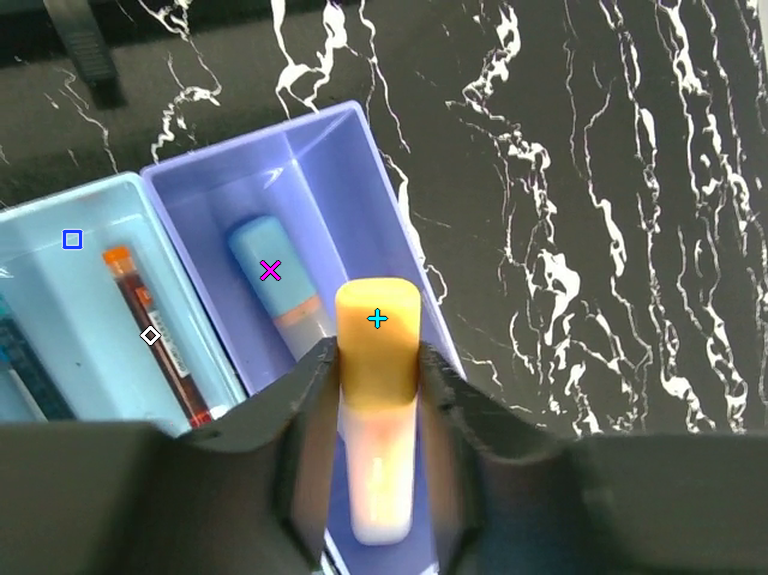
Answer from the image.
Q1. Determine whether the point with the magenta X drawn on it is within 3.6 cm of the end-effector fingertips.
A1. Nope

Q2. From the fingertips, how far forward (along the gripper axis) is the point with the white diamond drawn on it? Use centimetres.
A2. About 2.7 cm along the axis.

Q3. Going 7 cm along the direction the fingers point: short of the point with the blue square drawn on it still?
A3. Nope

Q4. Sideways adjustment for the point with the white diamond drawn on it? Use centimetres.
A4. 9.4 cm left or so.

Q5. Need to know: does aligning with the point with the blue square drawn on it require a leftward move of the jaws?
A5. Yep

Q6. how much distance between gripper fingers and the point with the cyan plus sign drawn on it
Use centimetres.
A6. The point with the cyan plus sign drawn on it is 2.5 cm away.

